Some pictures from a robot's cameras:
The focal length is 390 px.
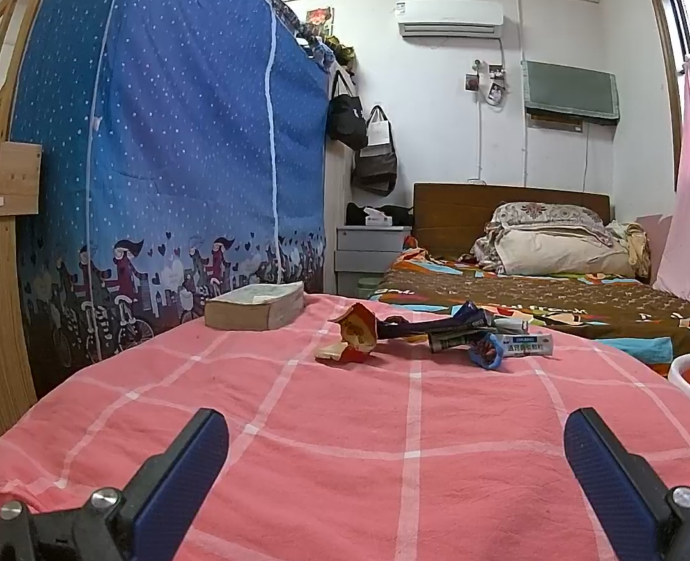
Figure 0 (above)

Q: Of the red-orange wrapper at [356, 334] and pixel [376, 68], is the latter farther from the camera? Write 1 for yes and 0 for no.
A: 1
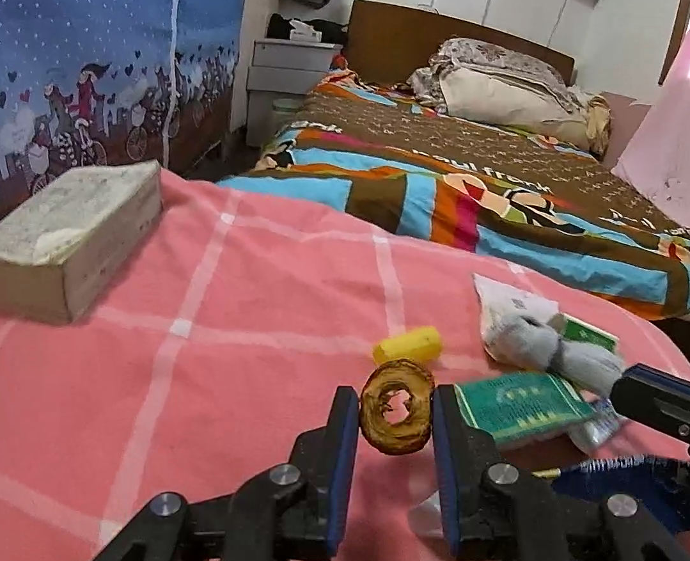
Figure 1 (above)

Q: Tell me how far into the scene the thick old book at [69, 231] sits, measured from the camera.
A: 0.169 m.
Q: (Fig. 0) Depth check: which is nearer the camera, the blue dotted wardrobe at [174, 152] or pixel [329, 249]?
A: The blue dotted wardrobe at [174, 152].
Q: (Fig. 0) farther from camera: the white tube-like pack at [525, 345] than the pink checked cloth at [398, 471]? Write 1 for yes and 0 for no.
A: 1
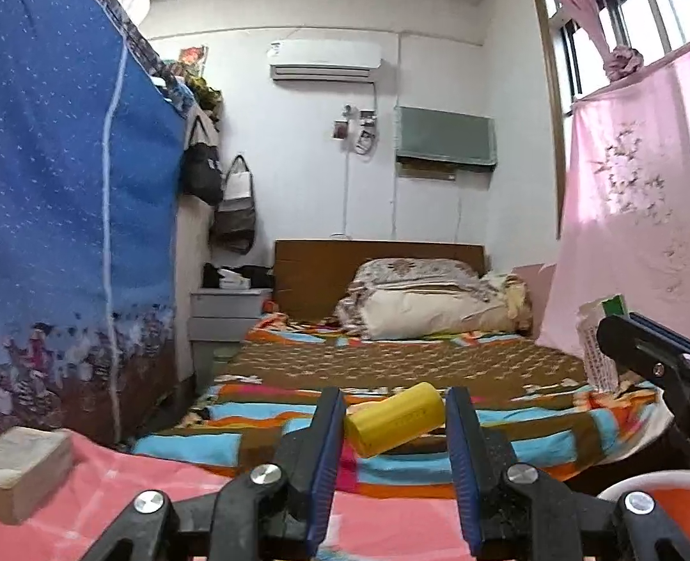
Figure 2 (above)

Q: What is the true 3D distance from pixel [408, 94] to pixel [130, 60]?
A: ~2.060 m
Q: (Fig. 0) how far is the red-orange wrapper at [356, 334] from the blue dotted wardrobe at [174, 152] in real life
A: I'd say 0.767 m.
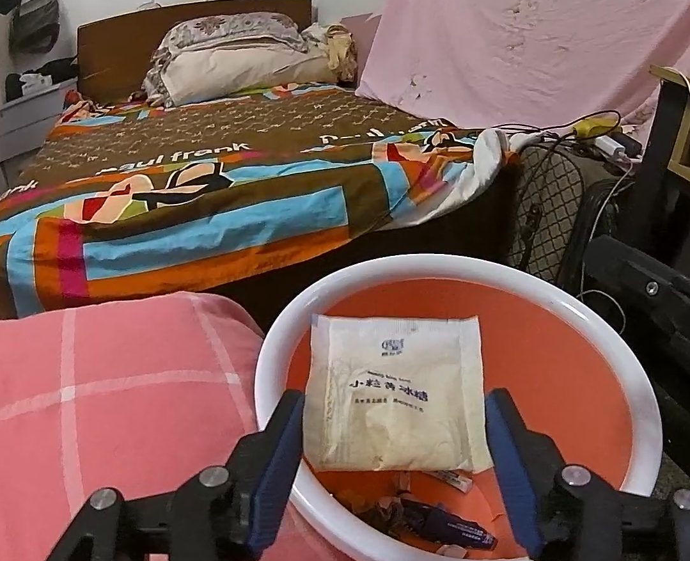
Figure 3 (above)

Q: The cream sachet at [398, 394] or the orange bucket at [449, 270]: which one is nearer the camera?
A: the cream sachet
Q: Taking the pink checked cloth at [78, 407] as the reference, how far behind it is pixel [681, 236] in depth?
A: 0.315 m more distance.
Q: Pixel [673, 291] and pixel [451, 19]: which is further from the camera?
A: I'd go with pixel [451, 19].
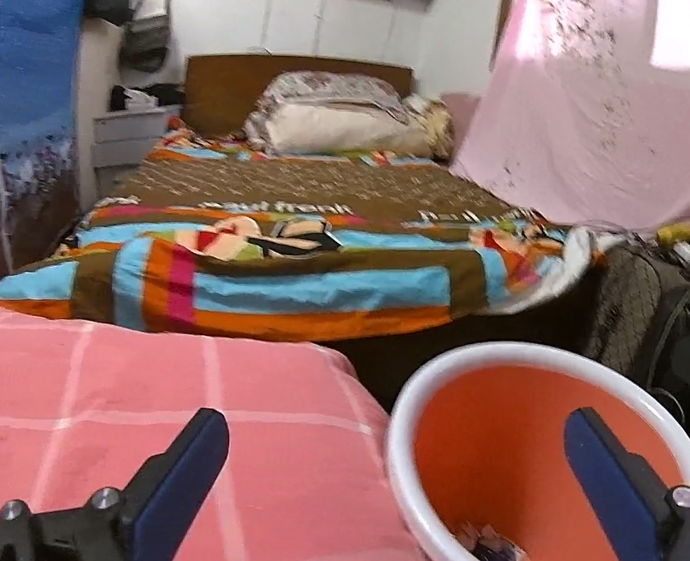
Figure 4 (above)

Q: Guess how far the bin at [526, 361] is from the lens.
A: The camera is 0.343 m from the bin at [526, 361].
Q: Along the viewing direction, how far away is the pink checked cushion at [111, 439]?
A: The pink checked cushion at [111, 439] sits about 0.181 m away.
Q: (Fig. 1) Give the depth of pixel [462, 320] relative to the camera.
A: 0.202 m, roughly.
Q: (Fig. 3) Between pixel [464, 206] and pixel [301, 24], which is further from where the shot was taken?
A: Pixel [301, 24].
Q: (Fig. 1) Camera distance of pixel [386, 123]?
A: Pixel [386, 123] sits about 1.220 m away.
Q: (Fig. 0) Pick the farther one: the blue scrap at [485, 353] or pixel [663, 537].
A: The blue scrap at [485, 353] is further away.
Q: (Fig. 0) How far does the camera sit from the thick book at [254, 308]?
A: Looks like 0.443 m.
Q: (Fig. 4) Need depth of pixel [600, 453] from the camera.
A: Maybe 0.074 m.
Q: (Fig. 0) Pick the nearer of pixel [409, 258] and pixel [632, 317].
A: It looks like pixel [632, 317] is nearer.
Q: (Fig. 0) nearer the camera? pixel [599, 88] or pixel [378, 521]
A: I'd say pixel [378, 521].
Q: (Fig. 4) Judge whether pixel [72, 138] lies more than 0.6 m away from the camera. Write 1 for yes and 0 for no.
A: 1
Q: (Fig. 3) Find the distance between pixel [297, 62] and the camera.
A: That's 1.713 m.
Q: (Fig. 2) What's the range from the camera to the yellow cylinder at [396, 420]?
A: The depth is 0.108 m.
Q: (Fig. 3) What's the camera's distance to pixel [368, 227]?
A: That's 0.596 m.
